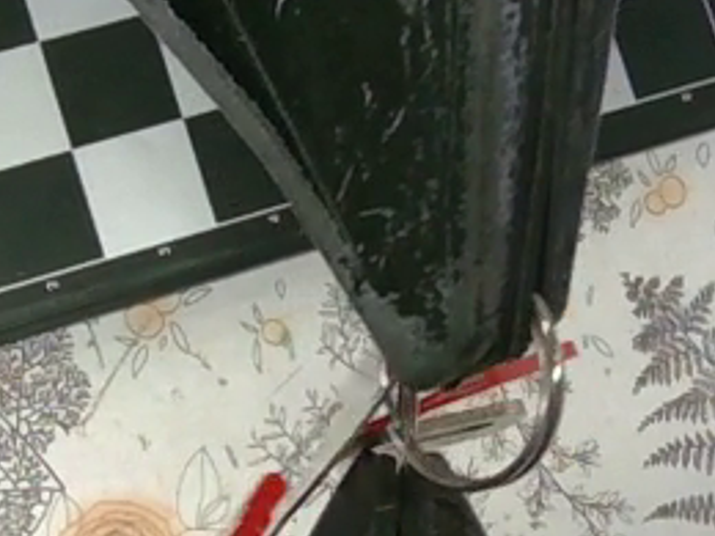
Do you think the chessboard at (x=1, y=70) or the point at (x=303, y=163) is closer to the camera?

the point at (x=303, y=163)

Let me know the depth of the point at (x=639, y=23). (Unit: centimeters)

approx. 39.9 cm

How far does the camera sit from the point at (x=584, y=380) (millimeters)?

approx. 400 mm

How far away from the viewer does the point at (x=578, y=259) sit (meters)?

approx. 0.406 m

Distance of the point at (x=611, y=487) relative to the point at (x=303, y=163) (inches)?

approx. 11.8 in

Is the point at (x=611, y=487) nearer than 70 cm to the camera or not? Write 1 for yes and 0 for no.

1

